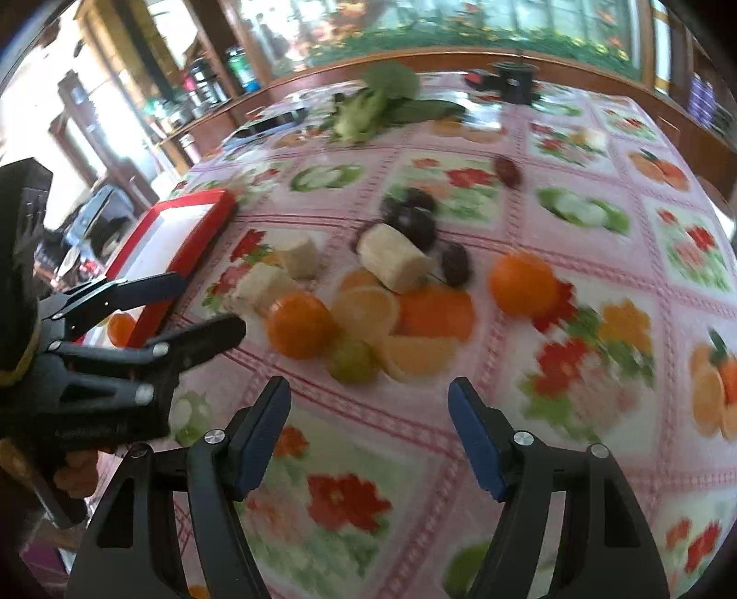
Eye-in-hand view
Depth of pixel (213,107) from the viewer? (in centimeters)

117.6 cm

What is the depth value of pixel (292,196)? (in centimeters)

25.7 cm

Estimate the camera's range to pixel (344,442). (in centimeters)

12.9 cm

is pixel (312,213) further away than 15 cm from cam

yes

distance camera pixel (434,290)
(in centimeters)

16.2 cm

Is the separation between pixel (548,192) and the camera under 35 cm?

yes

